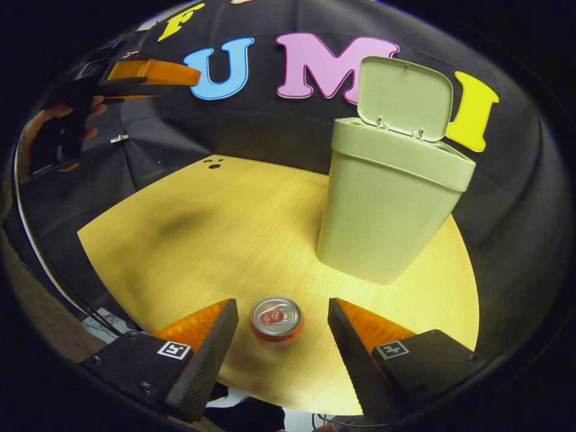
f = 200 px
I need the actual distance from the surface at (426, 236) to the surface at (162, 199), not the on-screen one. Use a full sentence.
Answer:
The vector from the surface at (426, 236) to the surface at (162, 199) has a length of 27.8 inches.
Measure how much further back the surface at (275, 117) is relative to the surface at (315, 92). Use a full sentence.
Answer:
The difference in camera distance, the surface at (275, 117) minus the surface at (315, 92), is 5.0 inches.
depth of the surface at (426, 236)
Use a full sentence.
Answer:
Looking through the camera, the surface at (426, 236) is about 8.7 inches away.
Estimate the distance between the camera and the surface at (420, 170). Use a full sentence.
Answer:
The surface at (420, 170) lies at roughly 7.1 inches from the camera.
What depth would a depth sensor at the camera report for the surface at (206, 123)? Use a full sentence.
Answer:
Along the camera's viewing axis, the surface at (206, 123) is 26.5 inches out.
The surface at (298, 133) — depth? Use a full sentence.
Answer:
The surface at (298, 133) appears at a camera distance of 23.5 inches.
Is the surface at (162, 199) out past 40 inches from the camera? Write 1 for yes and 0 for no.
Answer:
0
